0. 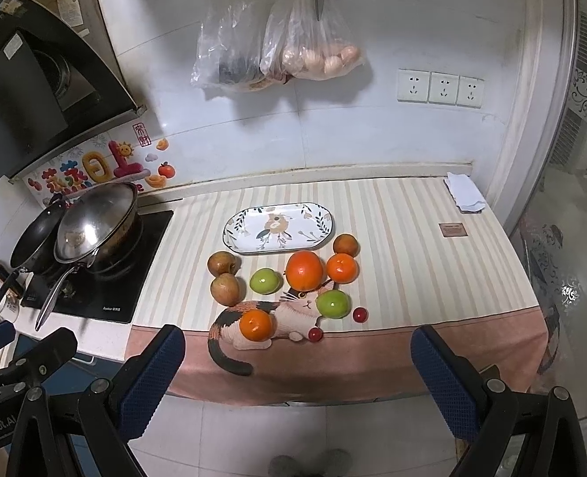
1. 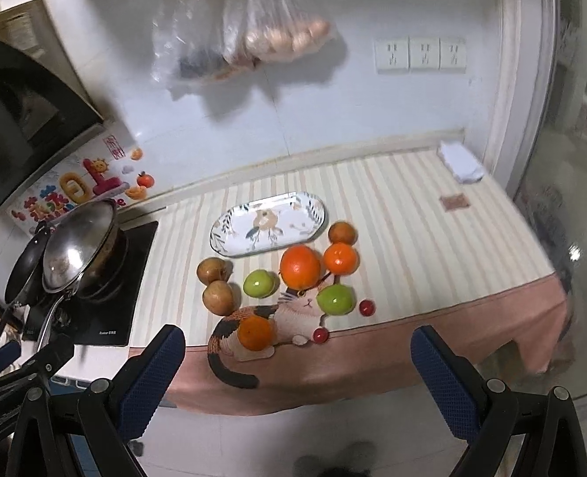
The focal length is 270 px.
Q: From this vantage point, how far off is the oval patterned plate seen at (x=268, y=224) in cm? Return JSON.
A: {"answer_cm": 63.8}
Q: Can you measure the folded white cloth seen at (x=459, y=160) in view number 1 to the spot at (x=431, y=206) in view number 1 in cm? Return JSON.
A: {"answer_cm": 19.5}
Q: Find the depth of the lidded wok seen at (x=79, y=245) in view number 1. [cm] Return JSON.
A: {"answer_cm": 51.8}
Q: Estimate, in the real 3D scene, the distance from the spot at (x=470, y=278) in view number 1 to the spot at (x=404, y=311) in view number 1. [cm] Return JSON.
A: {"answer_cm": 15.9}
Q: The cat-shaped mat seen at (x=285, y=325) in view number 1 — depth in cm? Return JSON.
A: {"answer_cm": 48.0}
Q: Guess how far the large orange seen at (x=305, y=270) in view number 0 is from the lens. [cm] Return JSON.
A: {"answer_cm": 53.1}
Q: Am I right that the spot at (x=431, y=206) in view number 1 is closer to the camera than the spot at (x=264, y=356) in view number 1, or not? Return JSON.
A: {"answer": false}
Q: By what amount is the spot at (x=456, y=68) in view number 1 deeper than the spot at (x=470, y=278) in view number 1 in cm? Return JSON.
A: {"answer_cm": 7.0}
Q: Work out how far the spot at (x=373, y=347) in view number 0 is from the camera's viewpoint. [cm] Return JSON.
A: {"answer_cm": 45.9}
